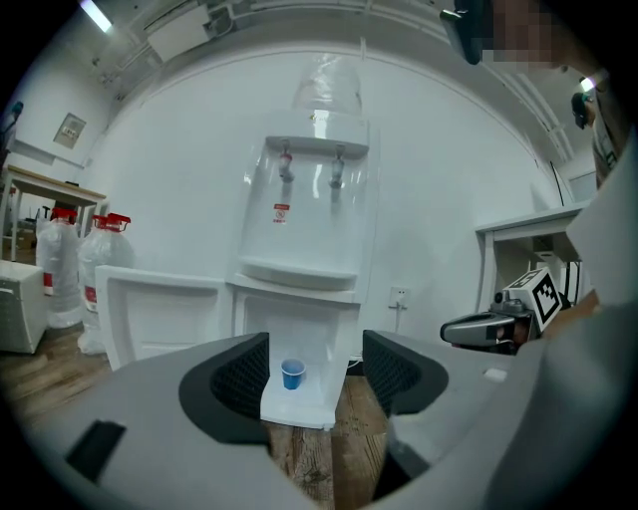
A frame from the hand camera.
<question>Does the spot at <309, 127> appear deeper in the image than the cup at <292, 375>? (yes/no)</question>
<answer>No.</answer>
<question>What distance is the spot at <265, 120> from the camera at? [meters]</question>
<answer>Maybe 0.297 meters.</answer>
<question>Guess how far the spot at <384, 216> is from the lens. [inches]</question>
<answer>Roughly 22.9 inches.</answer>
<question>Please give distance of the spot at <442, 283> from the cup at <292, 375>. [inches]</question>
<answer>Straight line: 27.7 inches.</answer>
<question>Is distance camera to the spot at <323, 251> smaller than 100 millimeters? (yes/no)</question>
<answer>No.</answer>
